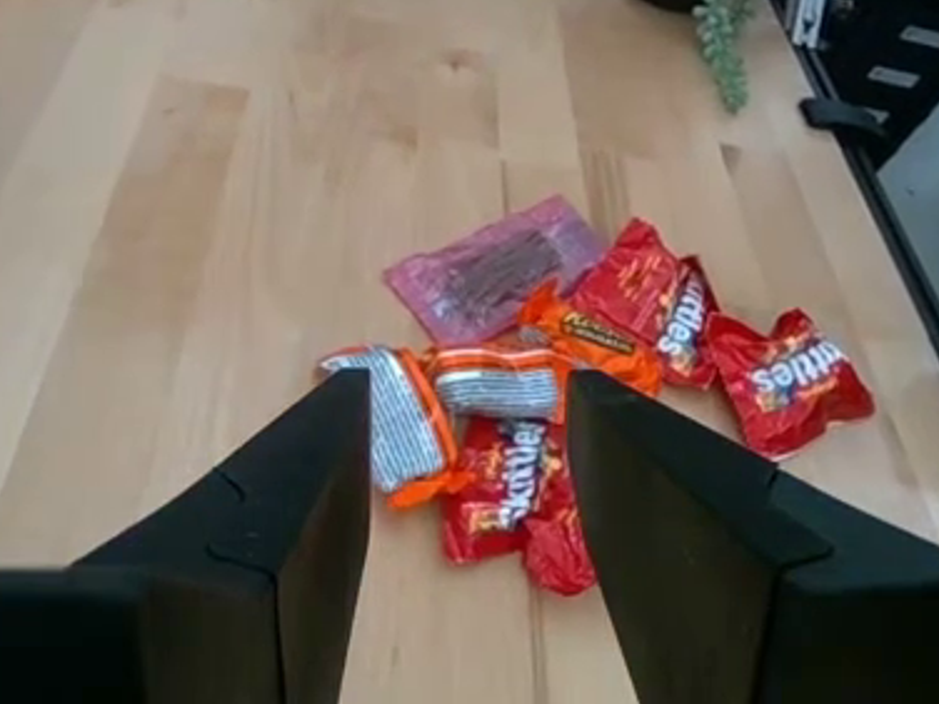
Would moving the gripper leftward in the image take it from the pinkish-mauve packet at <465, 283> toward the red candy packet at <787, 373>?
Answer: no
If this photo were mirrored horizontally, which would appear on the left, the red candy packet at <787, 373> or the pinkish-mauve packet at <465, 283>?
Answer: the red candy packet
